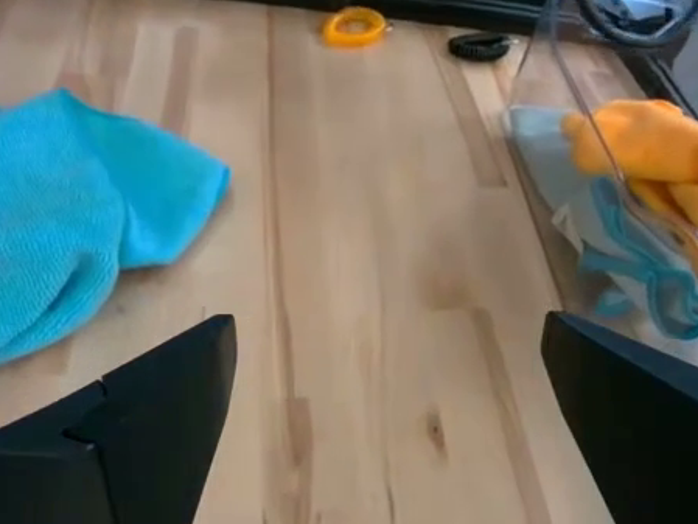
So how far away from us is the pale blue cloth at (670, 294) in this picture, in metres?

Somewhere near 0.246 m.

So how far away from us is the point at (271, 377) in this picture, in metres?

Somewhere near 0.248 m.

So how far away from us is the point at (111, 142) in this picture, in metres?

Somewhere near 0.293 m.

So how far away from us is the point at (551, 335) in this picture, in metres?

Somewhere near 0.105 m.

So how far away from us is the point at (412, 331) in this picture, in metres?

Somewhere near 0.277 m.

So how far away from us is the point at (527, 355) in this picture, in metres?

Somewhere near 0.281 m.

